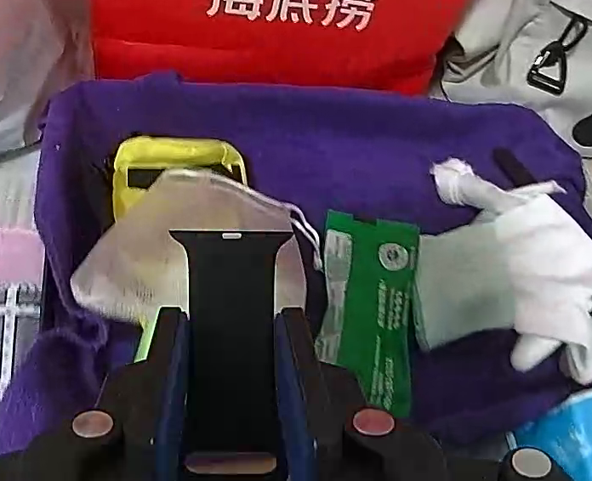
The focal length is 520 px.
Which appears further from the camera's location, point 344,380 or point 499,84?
point 499,84

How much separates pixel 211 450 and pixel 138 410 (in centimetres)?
3.7

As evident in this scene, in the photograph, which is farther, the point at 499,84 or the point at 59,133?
the point at 499,84

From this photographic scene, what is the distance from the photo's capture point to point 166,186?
23.6 cm

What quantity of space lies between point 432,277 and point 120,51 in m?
0.221

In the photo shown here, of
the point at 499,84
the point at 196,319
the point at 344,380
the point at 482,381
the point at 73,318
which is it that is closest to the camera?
the point at 344,380

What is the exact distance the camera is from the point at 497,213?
0.294 meters

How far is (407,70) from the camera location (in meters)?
0.329

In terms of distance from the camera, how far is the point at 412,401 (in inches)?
9.78

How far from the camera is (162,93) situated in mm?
279

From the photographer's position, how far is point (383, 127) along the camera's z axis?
335 millimetres

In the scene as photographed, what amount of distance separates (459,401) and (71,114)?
0.255m

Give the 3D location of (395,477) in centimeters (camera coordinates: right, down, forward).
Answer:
(1.5, 3.5, 7.2)

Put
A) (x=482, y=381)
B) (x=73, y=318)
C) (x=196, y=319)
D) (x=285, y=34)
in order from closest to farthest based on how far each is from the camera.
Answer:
1. (x=196, y=319)
2. (x=73, y=318)
3. (x=482, y=381)
4. (x=285, y=34)

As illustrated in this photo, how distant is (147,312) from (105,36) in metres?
0.172

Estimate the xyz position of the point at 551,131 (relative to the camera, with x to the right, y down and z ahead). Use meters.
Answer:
(0.196, -0.077, 0.357)

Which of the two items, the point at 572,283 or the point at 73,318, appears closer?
the point at 73,318

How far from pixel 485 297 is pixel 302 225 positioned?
0.105 meters

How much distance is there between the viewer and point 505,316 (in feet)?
0.828

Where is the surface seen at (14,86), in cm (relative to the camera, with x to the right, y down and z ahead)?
(-15.1, -8.2, 24.4)

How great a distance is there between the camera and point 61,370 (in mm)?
189

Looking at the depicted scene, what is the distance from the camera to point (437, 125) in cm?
34.4

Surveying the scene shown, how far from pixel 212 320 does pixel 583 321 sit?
0.612ft
